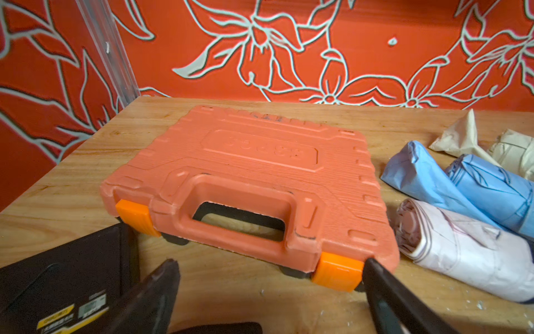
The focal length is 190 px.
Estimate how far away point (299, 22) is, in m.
0.399
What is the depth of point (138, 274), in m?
0.165
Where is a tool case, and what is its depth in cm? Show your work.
Location: (245, 161)
Edges: (140, 151), (386, 222)
Size in pixels = sqrt((386 - 140)^2 + (222 - 151)^2) = 256 px
Actual size: about 25.6 cm
Depth = focal length * actual size / size in pixels = 190 * 25.6 / 256 = 19.0 cm
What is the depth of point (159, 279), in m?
0.081
